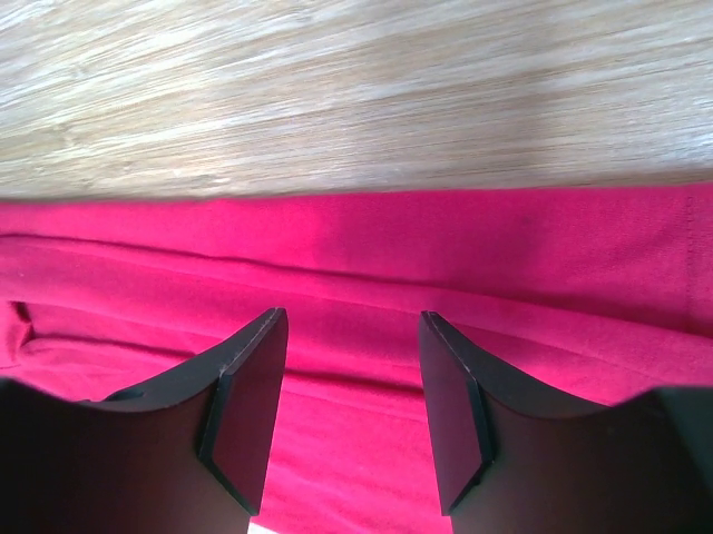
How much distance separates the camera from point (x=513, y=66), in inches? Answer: ~4.9 inches
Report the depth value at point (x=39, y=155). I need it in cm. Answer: ~23.1 centimeters
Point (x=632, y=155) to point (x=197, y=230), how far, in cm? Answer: ~16.7 centimeters
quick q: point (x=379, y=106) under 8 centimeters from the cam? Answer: No
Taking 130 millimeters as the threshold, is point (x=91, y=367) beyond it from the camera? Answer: Yes
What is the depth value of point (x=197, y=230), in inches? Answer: ~7.7 inches
